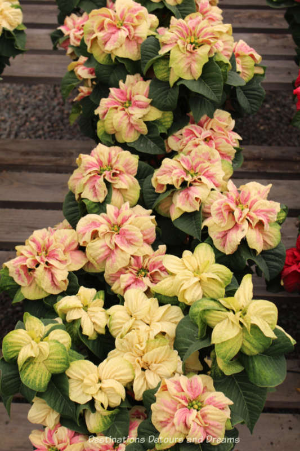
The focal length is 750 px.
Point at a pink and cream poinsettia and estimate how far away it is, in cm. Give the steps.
Location: (46, 262)
Edges: (19, 284), (76, 235)
Span in pixels = √((76 - 19)² + (284 - 235)²) = 75 px
Real span ≈ 15.1 cm
Distance from the camera = focal length · real span / span in pixels = 750 · 15.1 / 75 = 151.0 cm
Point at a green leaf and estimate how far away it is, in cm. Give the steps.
Location: (242, 397)
Edges: (227, 376), (258, 419)
Span in pixels = √((258 - 227)² + (419 - 376)²) = 53 px
Real span ≈ 8.9 cm
Distance from the camera = focal length · real span / span in pixels = 750 · 8.9 / 53 = 125.9 cm
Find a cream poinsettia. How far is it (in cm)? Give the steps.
Location: (237, 321)
Edges: (191, 317), (275, 326)
Span in pixels = √((275 - 191)² + (326 - 317)²) = 84 px
Real span ≈ 14.0 cm
Distance from the camera = focal length · real span / span in pixels = 750 · 14.0 / 84 = 125.0 cm
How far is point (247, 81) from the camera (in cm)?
189.1
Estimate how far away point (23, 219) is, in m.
2.248
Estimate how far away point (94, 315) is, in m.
1.377
